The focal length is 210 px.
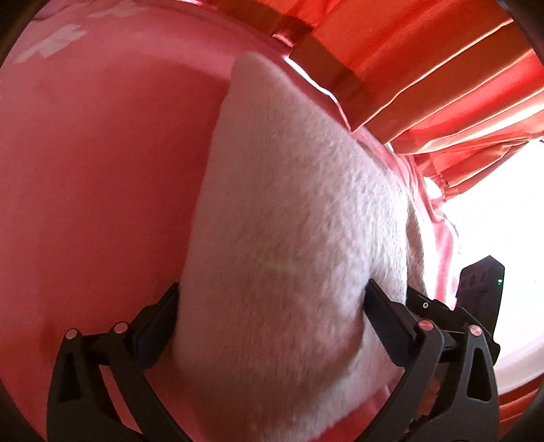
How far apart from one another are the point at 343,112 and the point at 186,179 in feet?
1.215

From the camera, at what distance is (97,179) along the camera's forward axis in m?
0.101

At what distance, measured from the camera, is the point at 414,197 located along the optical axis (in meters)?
0.530

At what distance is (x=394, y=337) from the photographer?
0.236 ft

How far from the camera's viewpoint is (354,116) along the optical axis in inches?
13.87

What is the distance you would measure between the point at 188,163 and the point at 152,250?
7.1cm

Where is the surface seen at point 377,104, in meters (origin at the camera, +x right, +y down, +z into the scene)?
(0.201, -0.220, 0.308)

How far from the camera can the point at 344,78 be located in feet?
1.094

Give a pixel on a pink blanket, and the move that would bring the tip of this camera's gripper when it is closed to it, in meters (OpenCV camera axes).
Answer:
(102, 170), offset (-0.112, -0.070, -0.026)

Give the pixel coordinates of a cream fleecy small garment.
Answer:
[289,204]

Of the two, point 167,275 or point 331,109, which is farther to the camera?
point 331,109

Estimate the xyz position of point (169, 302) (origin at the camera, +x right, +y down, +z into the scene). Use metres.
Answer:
(-0.048, 0.038, 0.086)

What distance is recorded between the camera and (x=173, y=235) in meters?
0.124

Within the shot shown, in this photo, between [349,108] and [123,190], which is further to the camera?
[349,108]

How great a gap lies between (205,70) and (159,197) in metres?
0.172

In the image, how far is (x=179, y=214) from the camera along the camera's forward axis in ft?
0.429

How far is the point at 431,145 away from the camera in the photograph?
1.553ft

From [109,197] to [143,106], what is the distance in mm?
88
